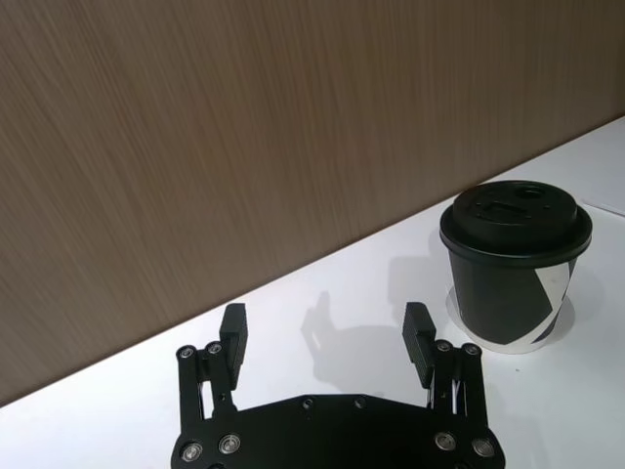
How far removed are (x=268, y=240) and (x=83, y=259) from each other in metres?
0.166

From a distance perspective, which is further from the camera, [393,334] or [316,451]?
[393,334]

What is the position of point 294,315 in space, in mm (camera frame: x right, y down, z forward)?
(-16, 73, 358)

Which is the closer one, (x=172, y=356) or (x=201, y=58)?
(x=201, y=58)

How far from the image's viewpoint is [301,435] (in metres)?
0.111

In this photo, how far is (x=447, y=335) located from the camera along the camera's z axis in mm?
302

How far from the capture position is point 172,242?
0.351 m

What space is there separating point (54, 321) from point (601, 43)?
0.724 meters

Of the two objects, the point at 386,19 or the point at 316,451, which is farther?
the point at 386,19

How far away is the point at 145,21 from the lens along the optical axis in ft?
0.914

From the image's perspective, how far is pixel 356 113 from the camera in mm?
389

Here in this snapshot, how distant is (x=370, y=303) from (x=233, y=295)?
145 millimetres

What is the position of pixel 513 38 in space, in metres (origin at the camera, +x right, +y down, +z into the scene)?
(0.235, -0.230, 0.443)

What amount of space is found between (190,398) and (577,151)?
590mm

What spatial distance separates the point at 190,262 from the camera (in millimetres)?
367

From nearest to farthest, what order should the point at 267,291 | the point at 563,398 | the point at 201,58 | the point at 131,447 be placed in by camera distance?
the point at 563,398 → the point at 131,447 → the point at 201,58 → the point at 267,291

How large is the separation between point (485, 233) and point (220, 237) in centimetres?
23.9

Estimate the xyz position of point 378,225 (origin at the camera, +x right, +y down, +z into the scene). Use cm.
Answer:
(8.0, -1.3, 46.0)

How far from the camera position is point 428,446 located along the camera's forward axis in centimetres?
10.6

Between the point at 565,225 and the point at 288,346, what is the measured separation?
221mm

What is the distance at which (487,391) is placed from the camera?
252 millimetres

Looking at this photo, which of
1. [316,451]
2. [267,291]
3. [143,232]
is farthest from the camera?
[267,291]

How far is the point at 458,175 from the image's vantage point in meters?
0.489
